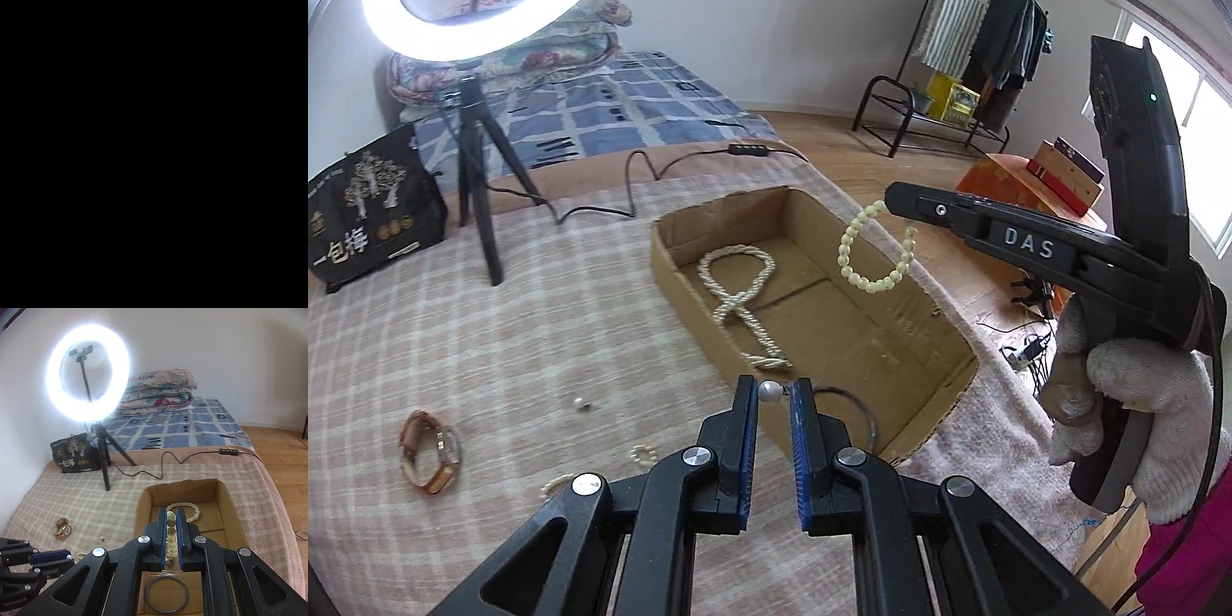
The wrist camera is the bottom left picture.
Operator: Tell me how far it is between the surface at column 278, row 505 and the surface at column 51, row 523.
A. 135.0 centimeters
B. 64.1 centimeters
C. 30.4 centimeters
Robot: B
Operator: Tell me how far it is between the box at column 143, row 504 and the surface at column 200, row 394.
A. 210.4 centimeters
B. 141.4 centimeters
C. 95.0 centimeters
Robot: B
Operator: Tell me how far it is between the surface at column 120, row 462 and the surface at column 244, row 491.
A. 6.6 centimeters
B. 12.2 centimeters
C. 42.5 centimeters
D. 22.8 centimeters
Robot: C
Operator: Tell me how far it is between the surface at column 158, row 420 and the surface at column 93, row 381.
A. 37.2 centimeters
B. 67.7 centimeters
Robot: B
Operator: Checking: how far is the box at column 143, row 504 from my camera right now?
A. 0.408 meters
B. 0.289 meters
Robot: B
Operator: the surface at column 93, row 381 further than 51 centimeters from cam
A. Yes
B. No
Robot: A
